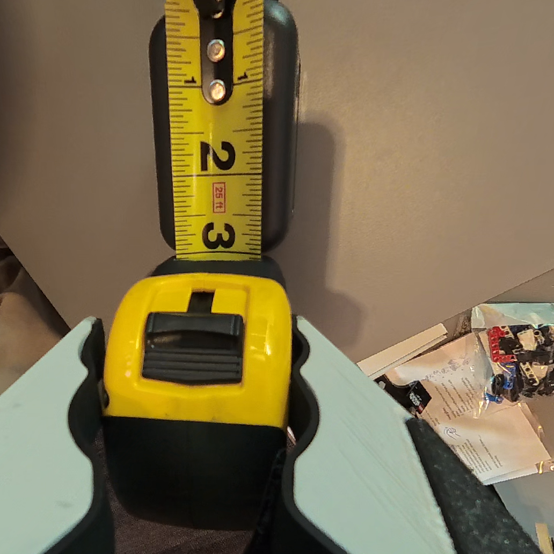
camera range to the spot at pixel (x=413, y=502)	7.2 centimeters
greater camera distance (the spot at pixel (x=361, y=217), the spot at pixel (x=396, y=474))	the spot at pixel (x=361, y=217)
the spot at pixel (x=192, y=14) z distance from camera	15.0 centimeters
distant one of the spot at pixel (x=349, y=189), the spot at pixel (x=259, y=541)	the spot at pixel (x=349, y=189)
estimated 3D distance, the spot at pixel (x=192, y=14) to the spot at pixel (x=396, y=474)	14.4 centimeters
